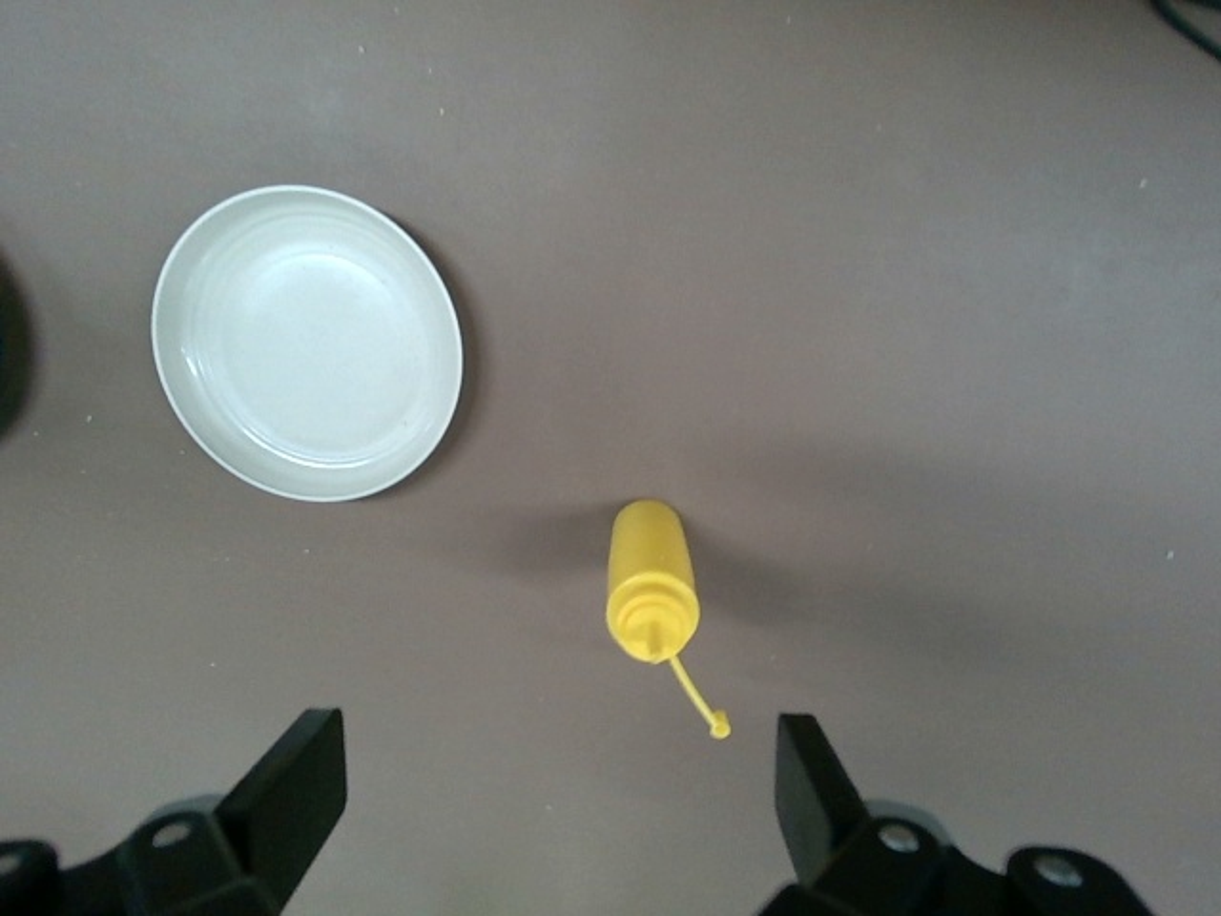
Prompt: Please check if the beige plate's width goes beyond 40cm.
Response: no

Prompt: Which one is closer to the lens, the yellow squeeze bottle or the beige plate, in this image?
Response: the yellow squeeze bottle

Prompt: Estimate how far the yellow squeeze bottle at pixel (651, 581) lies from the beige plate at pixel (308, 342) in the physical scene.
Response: 28.1cm

